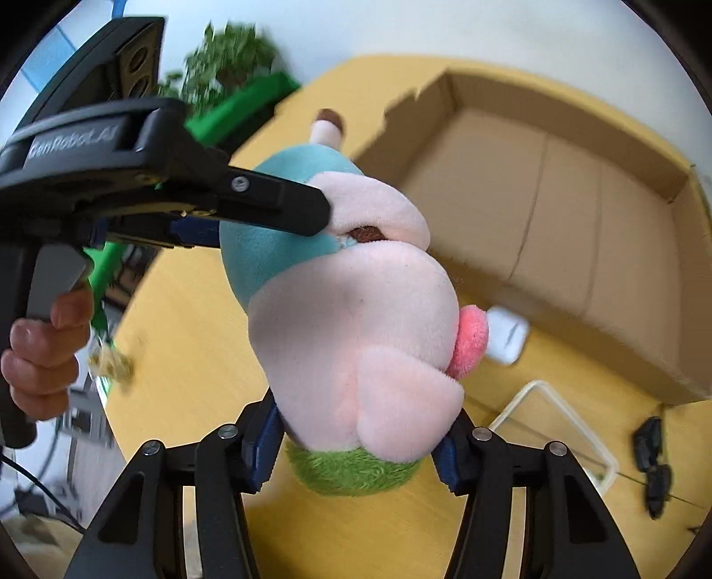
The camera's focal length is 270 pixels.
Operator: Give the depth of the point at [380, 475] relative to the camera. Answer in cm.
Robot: Its depth is about 8.4cm.
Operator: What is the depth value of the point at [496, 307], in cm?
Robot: Its depth is about 22.4cm.
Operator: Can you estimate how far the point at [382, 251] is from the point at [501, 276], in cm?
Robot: Around 13.5cm.
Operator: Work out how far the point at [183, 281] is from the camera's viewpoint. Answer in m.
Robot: Maybe 0.388m.
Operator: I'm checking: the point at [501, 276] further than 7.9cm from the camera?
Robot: yes
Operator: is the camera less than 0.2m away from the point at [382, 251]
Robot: yes
